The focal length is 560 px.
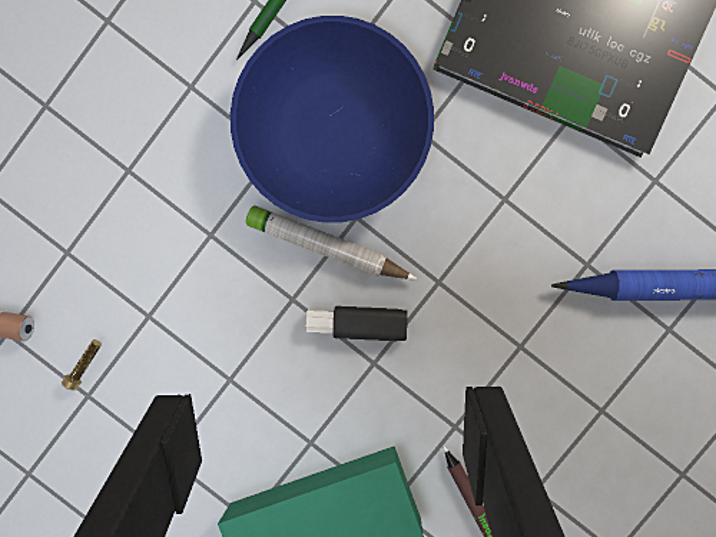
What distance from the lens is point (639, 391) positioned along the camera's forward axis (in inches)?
12.27

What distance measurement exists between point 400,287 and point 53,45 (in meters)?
0.235

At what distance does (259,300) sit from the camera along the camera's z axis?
0.319 metres

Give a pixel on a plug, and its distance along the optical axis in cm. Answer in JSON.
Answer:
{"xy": [360, 322], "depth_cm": 30.4}

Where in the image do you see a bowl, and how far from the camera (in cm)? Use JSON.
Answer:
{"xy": [331, 119], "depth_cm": 31.1}

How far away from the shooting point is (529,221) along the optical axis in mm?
312

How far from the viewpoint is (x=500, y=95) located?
0.310 m

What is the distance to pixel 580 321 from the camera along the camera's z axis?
0.312m

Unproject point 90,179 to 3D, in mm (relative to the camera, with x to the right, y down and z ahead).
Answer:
(-150, -50, 321)

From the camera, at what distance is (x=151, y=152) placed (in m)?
0.319

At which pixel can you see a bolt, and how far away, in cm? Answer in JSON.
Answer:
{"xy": [82, 365], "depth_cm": 31.7}

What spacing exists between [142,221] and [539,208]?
22.2cm

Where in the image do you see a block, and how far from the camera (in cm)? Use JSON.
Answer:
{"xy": [321, 523], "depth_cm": 29.5}

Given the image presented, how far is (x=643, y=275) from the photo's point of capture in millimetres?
296

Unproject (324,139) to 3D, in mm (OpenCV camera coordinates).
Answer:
(-18, -70, 311)

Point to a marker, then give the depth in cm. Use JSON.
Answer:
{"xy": [324, 244], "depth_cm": 30.5}

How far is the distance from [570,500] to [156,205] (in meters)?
0.287

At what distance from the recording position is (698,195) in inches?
12.12

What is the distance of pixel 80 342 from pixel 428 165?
221 millimetres
